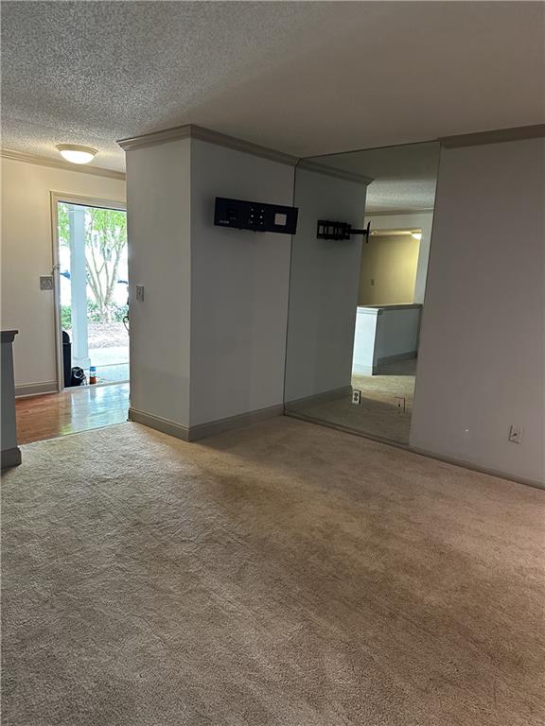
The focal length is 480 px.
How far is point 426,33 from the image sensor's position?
190cm

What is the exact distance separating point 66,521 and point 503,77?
3208 millimetres

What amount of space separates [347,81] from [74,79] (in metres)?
1.47

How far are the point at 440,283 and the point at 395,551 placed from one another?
2.05 meters

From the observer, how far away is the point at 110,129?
11.7 ft

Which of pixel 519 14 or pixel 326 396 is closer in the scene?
pixel 519 14

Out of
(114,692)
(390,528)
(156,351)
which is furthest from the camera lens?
(156,351)

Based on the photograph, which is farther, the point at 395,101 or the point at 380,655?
the point at 395,101

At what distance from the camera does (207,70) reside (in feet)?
7.70

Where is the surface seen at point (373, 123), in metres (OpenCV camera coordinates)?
(0.67, -1.58, 3.14)

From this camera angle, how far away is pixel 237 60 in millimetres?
2217

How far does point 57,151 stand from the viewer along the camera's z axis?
449 cm

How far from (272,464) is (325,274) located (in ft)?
7.05

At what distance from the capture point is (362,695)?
163 centimetres

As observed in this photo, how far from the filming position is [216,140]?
3.54 m

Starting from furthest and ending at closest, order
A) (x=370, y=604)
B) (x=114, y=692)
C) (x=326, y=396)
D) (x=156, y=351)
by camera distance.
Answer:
(x=326, y=396) > (x=156, y=351) > (x=370, y=604) > (x=114, y=692)

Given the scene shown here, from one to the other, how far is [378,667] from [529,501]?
189 centimetres

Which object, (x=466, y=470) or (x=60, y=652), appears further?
(x=466, y=470)

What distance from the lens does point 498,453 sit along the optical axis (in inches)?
136

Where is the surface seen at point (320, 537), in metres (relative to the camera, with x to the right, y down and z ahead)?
(0.26, 0.94, 2.57)

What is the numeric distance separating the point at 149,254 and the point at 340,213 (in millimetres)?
1981

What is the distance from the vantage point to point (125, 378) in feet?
20.0

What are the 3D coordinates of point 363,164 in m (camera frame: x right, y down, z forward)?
(0.82, -1.79, 4.27)
